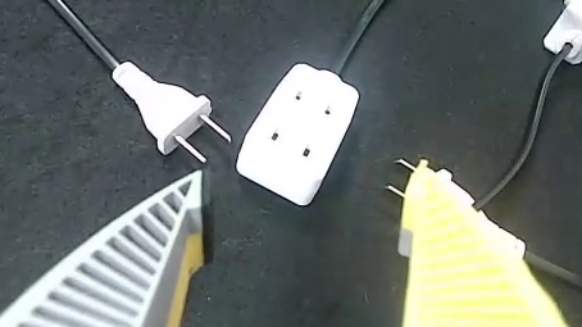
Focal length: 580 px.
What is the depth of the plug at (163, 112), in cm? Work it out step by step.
Real size ≈ 2.0 cm
Edge pixels: (145, 124), (191, 94)
Apparent size = √((191 − 145)² + (124 − 94)²) = 55 px
Distance from the camera = focal length × real size ÷ apparent size = 580 × 2.0 ÷ 55 = 21.1 cm
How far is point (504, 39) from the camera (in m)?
0.269
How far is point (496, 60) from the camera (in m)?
0.261
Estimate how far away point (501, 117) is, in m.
0.243
